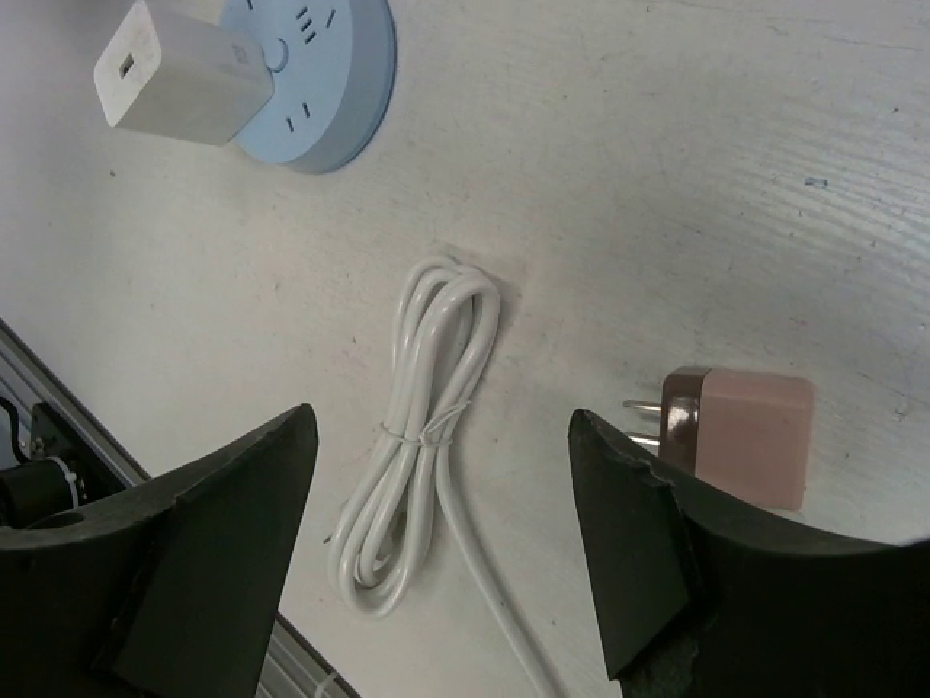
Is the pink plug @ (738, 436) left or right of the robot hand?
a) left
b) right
b
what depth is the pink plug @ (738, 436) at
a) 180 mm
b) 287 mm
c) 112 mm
a
